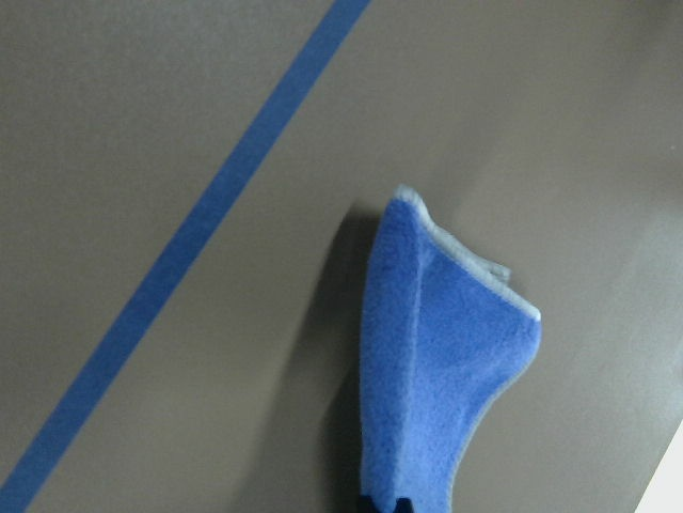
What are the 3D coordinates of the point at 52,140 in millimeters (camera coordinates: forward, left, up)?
(131, 77, 30)

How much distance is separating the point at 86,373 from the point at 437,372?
0.423ft

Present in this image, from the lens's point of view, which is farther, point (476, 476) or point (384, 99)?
point (476, 476)

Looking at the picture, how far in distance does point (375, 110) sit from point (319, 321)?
81mm

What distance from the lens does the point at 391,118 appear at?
18.4cm

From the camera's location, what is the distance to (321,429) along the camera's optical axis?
0.199 m

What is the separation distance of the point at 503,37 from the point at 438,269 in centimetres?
10.0

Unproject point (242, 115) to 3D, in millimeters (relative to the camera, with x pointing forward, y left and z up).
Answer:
(155, 32, 44)

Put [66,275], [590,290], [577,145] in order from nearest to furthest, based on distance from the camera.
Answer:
[66,275], [577,145], [590,290]

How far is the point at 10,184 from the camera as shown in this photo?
0.420 ft

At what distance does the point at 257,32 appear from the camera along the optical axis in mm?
152

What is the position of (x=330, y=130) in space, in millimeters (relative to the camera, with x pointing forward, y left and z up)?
(172, 4, 43)

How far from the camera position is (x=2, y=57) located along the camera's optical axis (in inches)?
4.78

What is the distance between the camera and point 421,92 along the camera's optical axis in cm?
18.9

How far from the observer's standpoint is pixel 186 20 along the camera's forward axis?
141mm

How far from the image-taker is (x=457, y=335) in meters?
0.206

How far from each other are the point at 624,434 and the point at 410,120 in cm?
28.3

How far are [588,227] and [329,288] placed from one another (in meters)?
0.160

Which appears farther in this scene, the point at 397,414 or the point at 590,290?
the point at 590,290

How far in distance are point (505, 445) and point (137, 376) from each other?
0.656 feet

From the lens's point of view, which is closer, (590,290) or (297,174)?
(297,174)

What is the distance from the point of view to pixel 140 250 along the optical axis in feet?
0.488

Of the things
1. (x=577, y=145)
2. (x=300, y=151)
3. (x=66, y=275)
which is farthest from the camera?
(x=577, y=145)
